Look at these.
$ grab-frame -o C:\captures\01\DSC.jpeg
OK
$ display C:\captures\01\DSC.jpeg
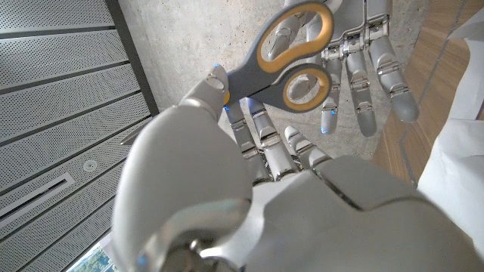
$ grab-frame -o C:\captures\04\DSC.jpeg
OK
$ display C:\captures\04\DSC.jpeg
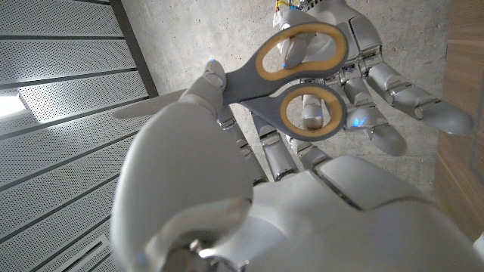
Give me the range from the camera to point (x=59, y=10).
0.970 metres
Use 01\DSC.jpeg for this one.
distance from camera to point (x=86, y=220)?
1.155 metres
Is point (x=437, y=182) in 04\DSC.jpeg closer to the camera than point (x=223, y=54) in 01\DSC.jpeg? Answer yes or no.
yes
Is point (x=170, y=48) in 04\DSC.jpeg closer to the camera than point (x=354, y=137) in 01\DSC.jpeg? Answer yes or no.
no
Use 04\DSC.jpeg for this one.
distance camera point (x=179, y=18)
0.982 metres
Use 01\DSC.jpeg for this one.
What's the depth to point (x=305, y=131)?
0.888 metres
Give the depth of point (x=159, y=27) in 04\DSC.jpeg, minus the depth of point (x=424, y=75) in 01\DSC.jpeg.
0.641 metres
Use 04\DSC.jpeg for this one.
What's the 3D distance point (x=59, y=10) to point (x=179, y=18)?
0.689 metres
